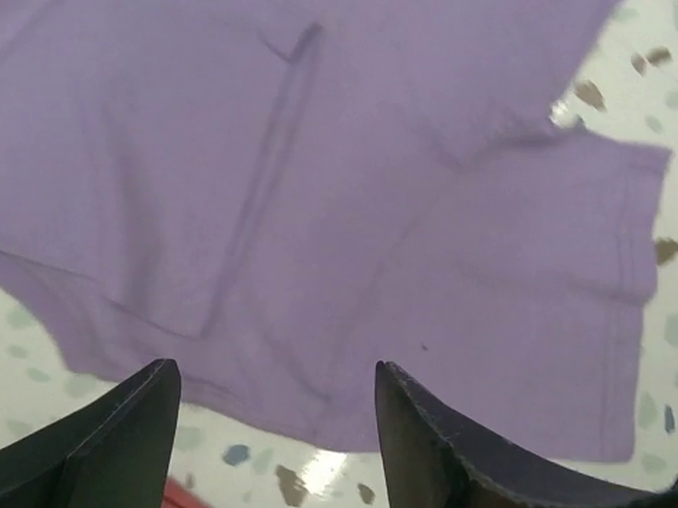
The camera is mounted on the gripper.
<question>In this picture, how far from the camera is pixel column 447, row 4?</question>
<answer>31.6 cm</answer>
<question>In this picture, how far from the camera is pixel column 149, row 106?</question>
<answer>29.9 cm</answer>
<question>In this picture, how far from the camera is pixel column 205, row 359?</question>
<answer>30.1 cm</answer>
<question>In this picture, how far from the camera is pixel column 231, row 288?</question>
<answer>30.3 cm</answer>
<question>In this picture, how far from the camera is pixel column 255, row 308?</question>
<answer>30.4 cm</answer>
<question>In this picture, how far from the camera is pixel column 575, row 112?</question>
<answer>32.3 cm</answer>
